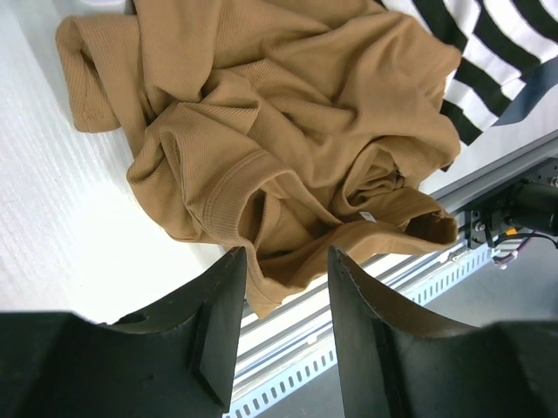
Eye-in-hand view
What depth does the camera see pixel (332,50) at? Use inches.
That's 9.7 in.
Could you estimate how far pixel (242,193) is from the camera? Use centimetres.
Roughly 21.0 cm.
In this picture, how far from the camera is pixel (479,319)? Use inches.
The camera is 21.5 in from pixel (479,319).
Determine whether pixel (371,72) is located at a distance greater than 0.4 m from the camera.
No
